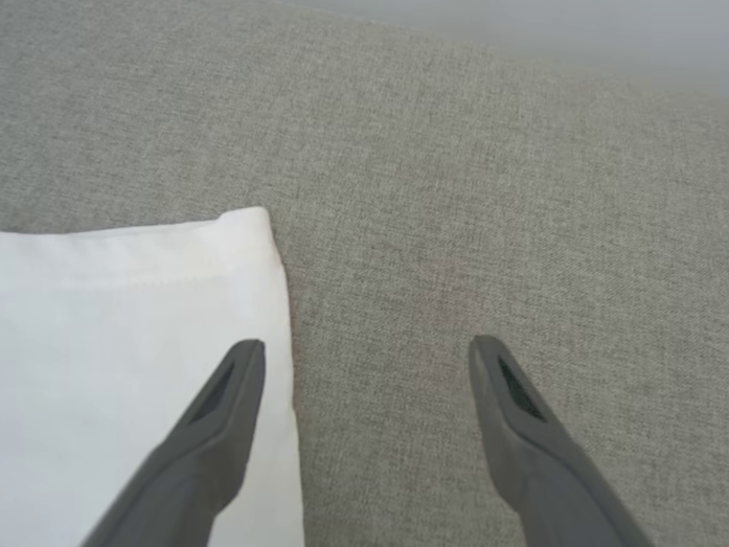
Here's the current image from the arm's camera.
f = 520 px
**Question:** What is the depth value of the spot at column 728, row 543?
**Answer:** approximately 12.8 centimetres

**Question:** I'd like to know the distance between the spot at column 728, row 543 and the spot at column 543, row 524.
**Answer:** approximately 10.5 centimetres

**Question:** Which one's nearer, the spot at column 63, row 345 or the spot at column 316, row 116?
**Answer:** the spot at column 63, row 345

**Question:** Given the spot at column 543, row 524 and the spot at column 423, row 245, return the one farther from the camera.
**Answer:** the spot at column 423, row 245

**Question:** distance camera the spot at column 220, row 190
**Answer:** approximately 17.7 centimetres

**Question:** Depth of the spot at column 46, row 163 from the viewer?
**Answer:** approximately 18.0 centimetres

**Question:** distance from the spot at column 220, row 190 to the spot at column 63, row 345?
**Answer:** approximately 6.8 centimetres

**Question:** How far does the spot at column 423, row 245 sit from the spot at column 316, row 116?
**Answer:** approximately 6.5 centimetres

